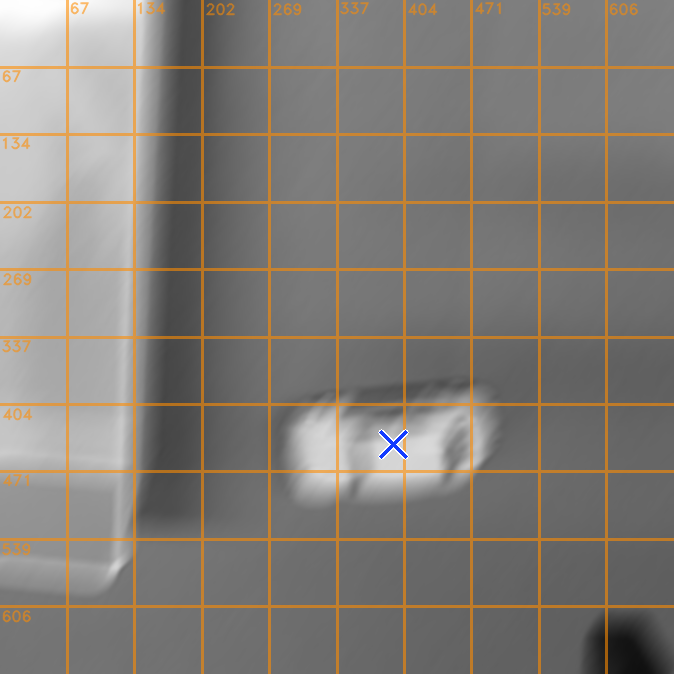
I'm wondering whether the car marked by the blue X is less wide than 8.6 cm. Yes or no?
Yes.
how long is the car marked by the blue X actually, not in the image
10.9 cm.
